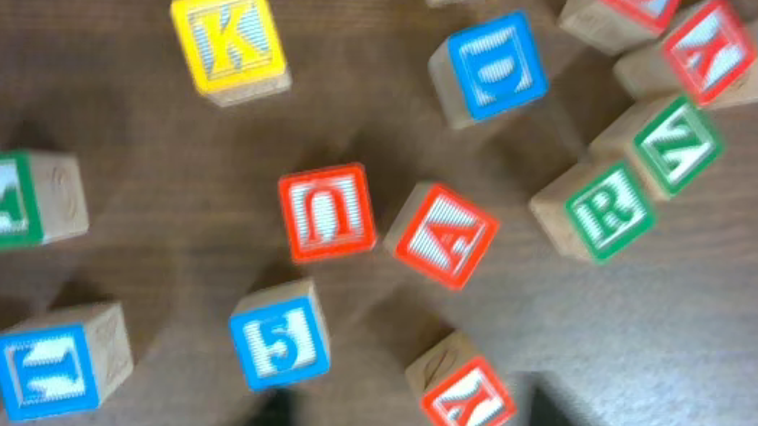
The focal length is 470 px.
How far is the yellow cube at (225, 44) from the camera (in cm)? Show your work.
True size ≈ 3.1 cm
Opposite edges: (184, 57), (274, 29)
Size in the image = √((274 - 184)² + (57 - 29)²) = 94 px
Depth = focal length × true size / size in the image = 470 × 3.1 / 94 = 15.5 cm
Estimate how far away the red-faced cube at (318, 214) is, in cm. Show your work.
True size ≈ 3.0 cm
Opposite edges: (284, 221), (369, 205)
Size in the image = √((369 - 284)² + (221 - 205)²) = 86 px
Depth = focal length × true size / size in the image = 470 × 3.0 / 86 = 16.4 cm
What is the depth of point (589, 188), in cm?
17.7
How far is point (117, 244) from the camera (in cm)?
18.7
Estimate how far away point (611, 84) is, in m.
0.204
